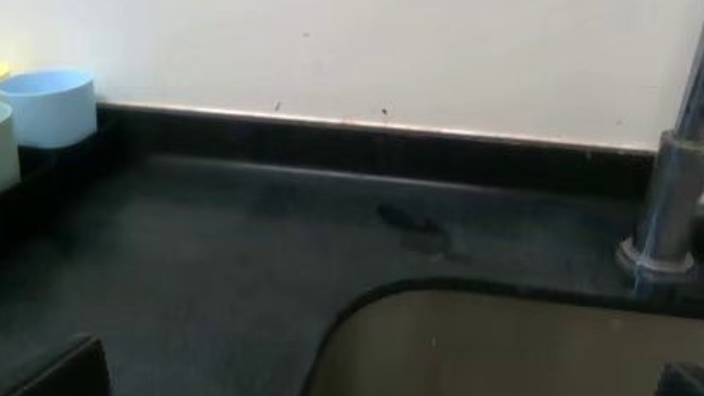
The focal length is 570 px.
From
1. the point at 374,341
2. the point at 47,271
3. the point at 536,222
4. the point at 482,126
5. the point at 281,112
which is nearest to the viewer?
the point at 374,341

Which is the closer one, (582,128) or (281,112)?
(582,128)

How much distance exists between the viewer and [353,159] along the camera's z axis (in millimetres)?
522

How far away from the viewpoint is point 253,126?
52.9 centimetres

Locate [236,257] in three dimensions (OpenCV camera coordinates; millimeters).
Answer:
(-84, 43, 418)

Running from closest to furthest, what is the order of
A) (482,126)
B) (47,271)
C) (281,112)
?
(47,271) < (482,126) < (281,112)

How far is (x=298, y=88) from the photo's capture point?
1.700 feet

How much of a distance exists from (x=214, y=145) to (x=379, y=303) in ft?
0.83

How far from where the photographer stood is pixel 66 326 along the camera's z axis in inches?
14.08

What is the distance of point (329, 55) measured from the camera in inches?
19.61

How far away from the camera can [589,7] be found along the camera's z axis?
43.6 cm

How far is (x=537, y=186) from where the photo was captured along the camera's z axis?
0.49 m

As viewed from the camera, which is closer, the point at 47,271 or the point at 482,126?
the point at 47,271

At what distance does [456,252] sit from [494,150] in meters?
0.12

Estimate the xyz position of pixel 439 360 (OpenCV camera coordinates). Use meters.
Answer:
(0.053, 0.097, 0.338)

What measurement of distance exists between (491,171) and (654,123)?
0.14 meters

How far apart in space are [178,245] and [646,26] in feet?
1.33

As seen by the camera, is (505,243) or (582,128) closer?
(505,243)

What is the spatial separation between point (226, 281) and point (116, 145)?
23.3 centimetres

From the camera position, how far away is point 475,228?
1.475 ft

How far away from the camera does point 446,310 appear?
0.38 metres

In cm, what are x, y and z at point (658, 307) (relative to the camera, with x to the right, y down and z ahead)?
(20.4, 7.3, 36.7)

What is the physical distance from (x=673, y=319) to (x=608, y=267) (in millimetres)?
54
